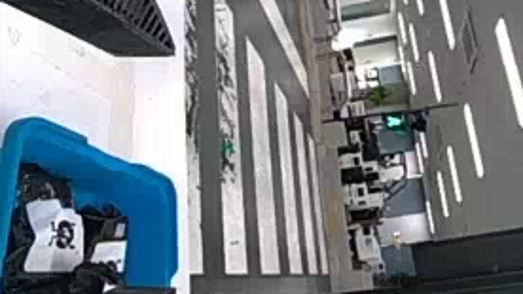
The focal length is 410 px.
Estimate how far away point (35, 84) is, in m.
0.431
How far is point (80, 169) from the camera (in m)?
0.419
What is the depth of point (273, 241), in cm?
384.5
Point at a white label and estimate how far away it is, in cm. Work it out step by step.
Location: (57, 249)
Opposite edges: (54, 200), (54, 272)
Span in the image = 272 − 200 = 72 px
True span ≈ 6.3 cm
Depth = focal length × true span ÷ span in the image = 410 × 6.3 ÷ 72 = 35.9 cm
